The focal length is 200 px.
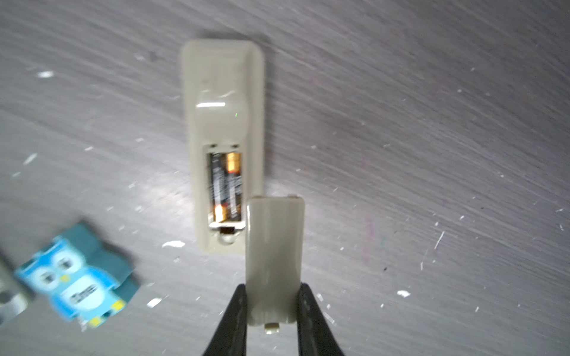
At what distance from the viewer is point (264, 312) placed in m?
0.08

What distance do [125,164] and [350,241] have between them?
185 mm

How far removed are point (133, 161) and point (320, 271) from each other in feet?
0.56

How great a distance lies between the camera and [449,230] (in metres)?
0.17

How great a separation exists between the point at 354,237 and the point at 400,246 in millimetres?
44

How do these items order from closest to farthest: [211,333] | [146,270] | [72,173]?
[72,173], [146,270], [211,333]

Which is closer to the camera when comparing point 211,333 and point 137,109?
point 137,109

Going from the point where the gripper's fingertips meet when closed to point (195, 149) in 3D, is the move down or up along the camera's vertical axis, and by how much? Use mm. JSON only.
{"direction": "up", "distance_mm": 69}

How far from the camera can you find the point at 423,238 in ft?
0.57

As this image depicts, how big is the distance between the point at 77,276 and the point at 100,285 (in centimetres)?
1.7

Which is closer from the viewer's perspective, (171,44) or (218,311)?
(171,44)

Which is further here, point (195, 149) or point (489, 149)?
point (489, 149)

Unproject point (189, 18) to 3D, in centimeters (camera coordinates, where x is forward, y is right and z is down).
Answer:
(12.3, -5.1, -9.4)

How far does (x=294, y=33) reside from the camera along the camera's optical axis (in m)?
0.13

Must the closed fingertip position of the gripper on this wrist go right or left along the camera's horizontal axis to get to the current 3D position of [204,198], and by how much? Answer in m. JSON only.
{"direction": "left", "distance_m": 0.045}

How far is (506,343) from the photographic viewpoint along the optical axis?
21.1 centimetres

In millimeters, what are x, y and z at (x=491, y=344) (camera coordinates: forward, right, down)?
(211, 233, 163)

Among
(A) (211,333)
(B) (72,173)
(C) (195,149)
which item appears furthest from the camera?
(A) (211,333)

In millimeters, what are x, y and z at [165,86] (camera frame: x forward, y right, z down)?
(133, -71, -58)

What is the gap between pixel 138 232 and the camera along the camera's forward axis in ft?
0.53

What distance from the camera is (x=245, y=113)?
119 mm

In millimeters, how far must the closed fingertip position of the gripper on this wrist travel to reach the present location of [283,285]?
14

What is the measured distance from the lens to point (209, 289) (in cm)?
17.7

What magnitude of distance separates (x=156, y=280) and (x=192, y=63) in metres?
0.16

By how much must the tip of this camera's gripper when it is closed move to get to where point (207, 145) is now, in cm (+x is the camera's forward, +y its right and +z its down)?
(2.8, -3.9, -7.0)

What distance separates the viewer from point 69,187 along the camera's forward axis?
148 millimetres

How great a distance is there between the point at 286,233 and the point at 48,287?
0.20 m
